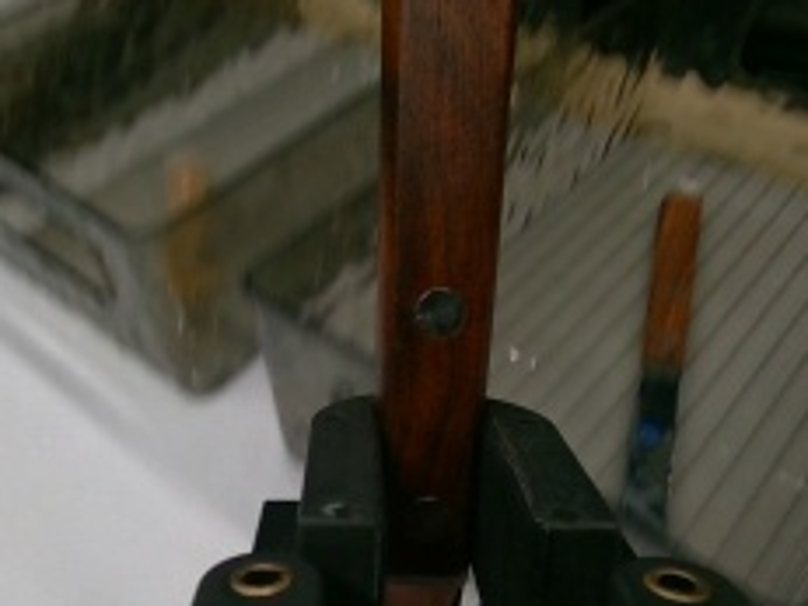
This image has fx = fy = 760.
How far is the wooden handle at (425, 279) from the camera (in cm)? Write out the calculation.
Physical size ≈ 1.2 cm
Edges: (383, 279), (495, 280)
Size in the image = √((495 − 383)² + (280 − 279)²) = 112 px
Depth = focal length × physical size ÷ size in the image = 760 × 1.2 ÷ 112 = 8.1 cm
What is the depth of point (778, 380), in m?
0.26
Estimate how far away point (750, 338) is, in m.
0.28
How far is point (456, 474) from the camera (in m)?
0.09
